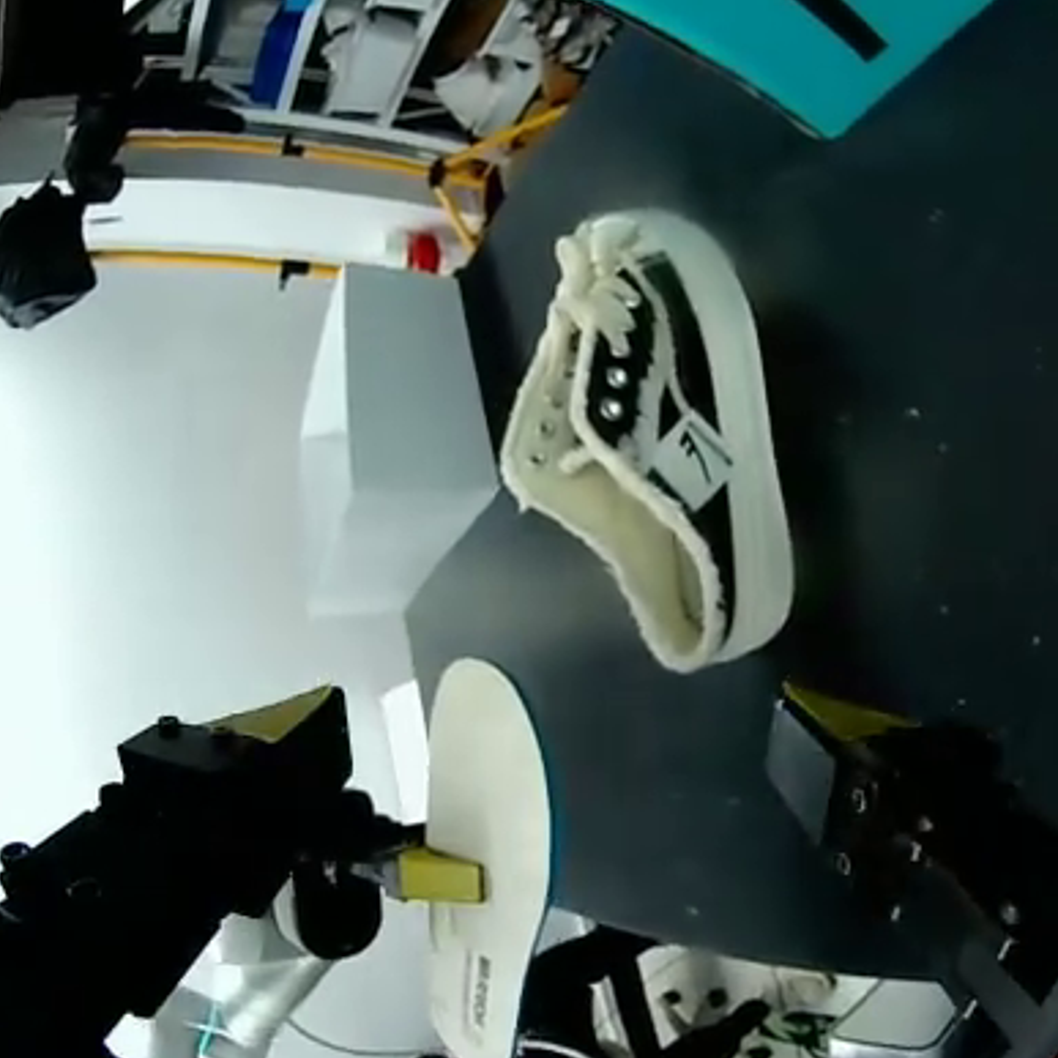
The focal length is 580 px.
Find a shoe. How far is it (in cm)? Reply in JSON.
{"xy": [657, 433], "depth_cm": 25.3}
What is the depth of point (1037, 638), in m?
0.16
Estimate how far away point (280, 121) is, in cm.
171.4
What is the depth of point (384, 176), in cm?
202.1
